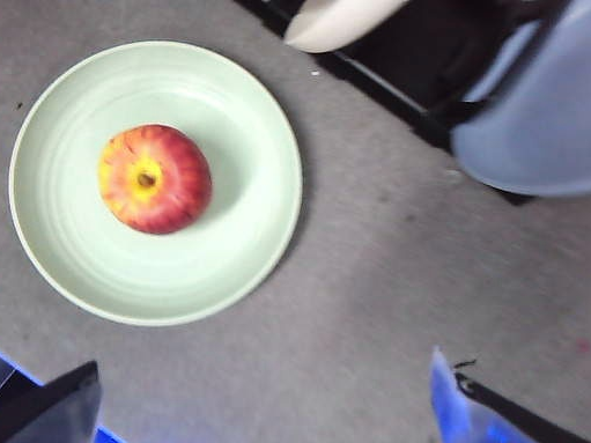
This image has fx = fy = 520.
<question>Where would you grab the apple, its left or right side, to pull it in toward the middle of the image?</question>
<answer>Right</answer>
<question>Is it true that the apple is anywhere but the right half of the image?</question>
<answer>Yes</answer>
